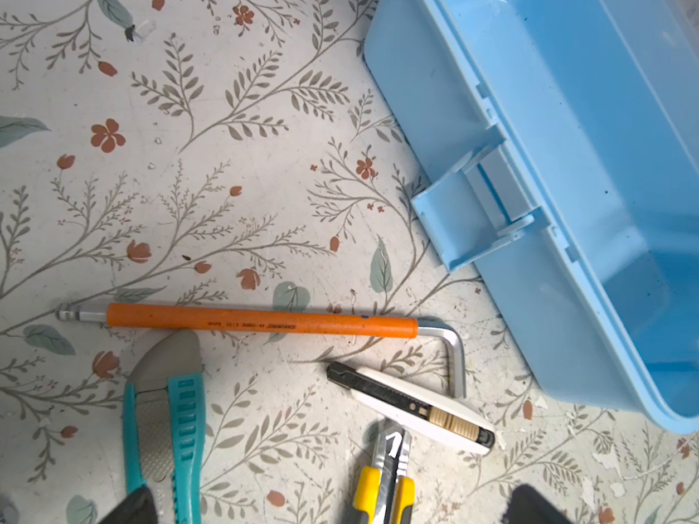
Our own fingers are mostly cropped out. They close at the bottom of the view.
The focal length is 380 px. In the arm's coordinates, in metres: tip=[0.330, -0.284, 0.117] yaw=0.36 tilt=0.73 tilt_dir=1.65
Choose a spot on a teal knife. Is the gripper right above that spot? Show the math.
Teal knife: pixel (165, 384)
Where the gripper would land: (279, 448)
Error right in the picture ≈ -0.054 m
Error up in the picture ≈ 0.030 m
Picture right, in the arm's axes = (cos(yaw), sin(yaw)) = (cos(0.36), sin(0.36)) = (0.936, 0.352)
Picture up, in the arm's axes = (-sin(yaw), cos(yaw)) = (-0.352, 0.936)
Move = error right * picture right + error up * picture up = -0.054 * (0.936, 0.352) + 0.030 * (-0.352, 0.936) = (-0.061, 0.009) m
New position = tip + move = (0.330, -0.284) + (-0.061, 0.009) = (0.269, -0.275) m
Distance to move = sqrt((-0.061)^2 + 0.009^2) = 0.062 m
Lined up (within 0.02 m)? 0.062 >= 0.02, so no
